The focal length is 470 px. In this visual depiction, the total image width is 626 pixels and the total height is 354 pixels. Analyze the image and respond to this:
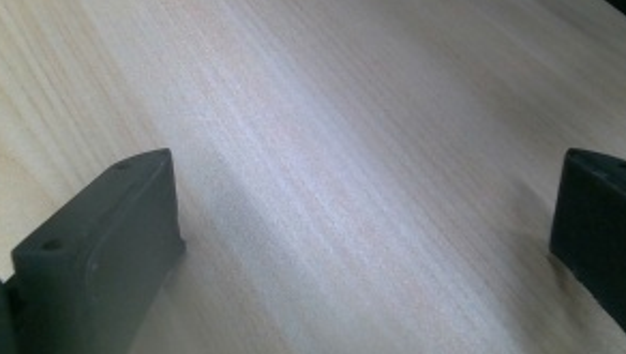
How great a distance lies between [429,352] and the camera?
9.3 cm

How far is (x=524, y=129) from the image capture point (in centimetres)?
11.3

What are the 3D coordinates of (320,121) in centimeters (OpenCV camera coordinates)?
(0.2, -1.4, 11.6)

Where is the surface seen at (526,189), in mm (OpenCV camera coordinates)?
(49, 3, 106)

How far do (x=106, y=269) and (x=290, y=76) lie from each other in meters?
0.07

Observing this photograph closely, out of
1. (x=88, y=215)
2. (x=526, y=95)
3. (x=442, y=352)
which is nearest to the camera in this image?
(x=88, y=215)

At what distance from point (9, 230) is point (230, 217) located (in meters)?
0.05

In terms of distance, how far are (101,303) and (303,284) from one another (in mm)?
45

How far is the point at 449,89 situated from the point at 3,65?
121 mm

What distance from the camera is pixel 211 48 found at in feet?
0.42

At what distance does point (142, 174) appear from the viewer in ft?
0.26

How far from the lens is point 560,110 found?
0.377 ft

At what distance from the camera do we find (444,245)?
10.2cm

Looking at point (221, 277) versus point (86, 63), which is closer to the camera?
point (221, 277)

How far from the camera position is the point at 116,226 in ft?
0.22

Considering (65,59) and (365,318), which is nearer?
(365,318)

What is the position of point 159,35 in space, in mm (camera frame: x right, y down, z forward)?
(-43, -40, 130)

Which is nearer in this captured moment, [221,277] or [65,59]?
[221,277]

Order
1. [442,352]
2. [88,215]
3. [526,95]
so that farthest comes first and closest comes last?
[526,95] → [442,352] → [88,215]

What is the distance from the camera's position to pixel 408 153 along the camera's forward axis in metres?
0.11

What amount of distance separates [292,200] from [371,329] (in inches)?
1.28

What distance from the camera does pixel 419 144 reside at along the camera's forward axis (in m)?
0.11
